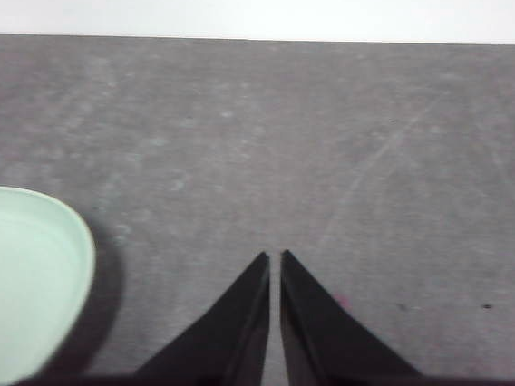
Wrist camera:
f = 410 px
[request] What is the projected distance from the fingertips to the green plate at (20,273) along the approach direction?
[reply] Something like 4.7in.
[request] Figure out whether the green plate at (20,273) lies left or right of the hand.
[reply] Left for the green plate at (20,273).
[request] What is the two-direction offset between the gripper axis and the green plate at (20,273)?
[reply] Move 6.5in left and 3.5in down.
